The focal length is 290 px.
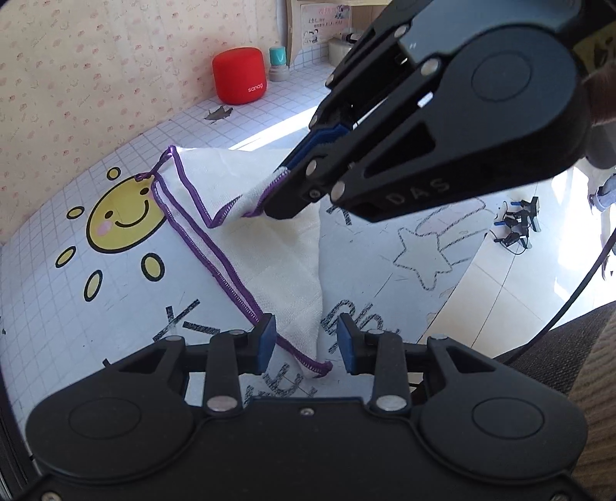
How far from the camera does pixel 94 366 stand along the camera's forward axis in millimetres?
172

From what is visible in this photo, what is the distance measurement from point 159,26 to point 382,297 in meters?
0.431

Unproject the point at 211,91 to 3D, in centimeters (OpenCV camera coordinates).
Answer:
(-15.7, -26.8, 40.7)

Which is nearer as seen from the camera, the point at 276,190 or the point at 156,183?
the point at 276,190

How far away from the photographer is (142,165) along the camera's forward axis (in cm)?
31.3

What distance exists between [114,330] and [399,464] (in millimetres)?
232

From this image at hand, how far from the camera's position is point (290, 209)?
14.3 cm

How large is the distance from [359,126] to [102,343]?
0.239 metres

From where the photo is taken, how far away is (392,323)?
19.8 centimetres

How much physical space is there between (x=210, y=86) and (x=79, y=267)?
0.346 metres

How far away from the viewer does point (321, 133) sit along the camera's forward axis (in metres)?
0.128

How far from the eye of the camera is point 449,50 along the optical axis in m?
0.063

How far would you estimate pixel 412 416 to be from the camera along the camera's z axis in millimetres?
55

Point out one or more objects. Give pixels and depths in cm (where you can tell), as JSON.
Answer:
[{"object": "black cable", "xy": [578, 293]}, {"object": "red speaker", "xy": [239, 75], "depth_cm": 34.3}, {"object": "teal-capped bottle", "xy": [278, 64], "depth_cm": 40.8}, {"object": "white towel", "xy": [277, 262], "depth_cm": 22.8}, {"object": "white grid table mat", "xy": [58, 308]}]

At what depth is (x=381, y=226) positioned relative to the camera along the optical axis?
0.817 ft

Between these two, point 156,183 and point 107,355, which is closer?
point 107,355

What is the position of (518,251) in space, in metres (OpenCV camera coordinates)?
(0.985, -0.006, 1.061)

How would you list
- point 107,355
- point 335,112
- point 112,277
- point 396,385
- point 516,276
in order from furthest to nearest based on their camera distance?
point 516,276 > point 112,277 > point 107,355 > point 335,112 > point 396,385
